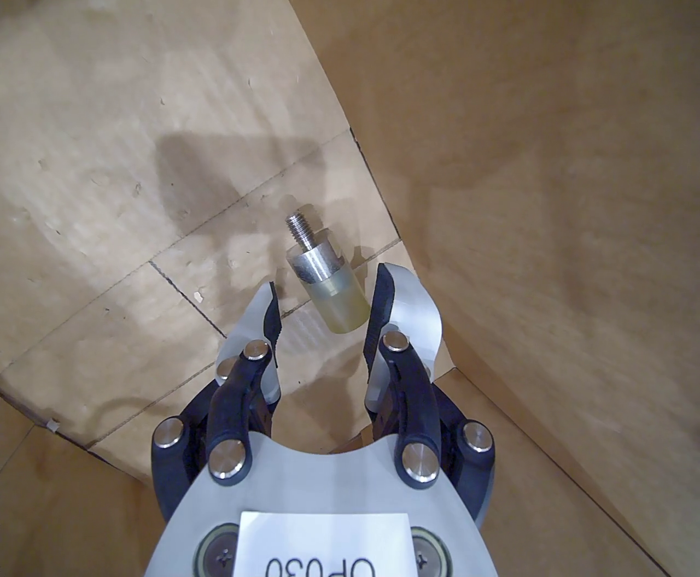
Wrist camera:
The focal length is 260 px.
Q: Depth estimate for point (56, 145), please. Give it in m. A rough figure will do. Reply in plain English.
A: Point (56, 145) appears at a camera distance of 0.09 m.
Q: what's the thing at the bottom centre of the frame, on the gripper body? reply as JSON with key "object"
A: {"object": "white label"}
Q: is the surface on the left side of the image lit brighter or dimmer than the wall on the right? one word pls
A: Brighter
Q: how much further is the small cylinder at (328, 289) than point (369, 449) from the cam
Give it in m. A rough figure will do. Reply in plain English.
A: The difference in camera distance, the small cylinder at (328, 289) minus point (369, 449), is 0.06 m.
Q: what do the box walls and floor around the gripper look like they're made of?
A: Brown cardboard
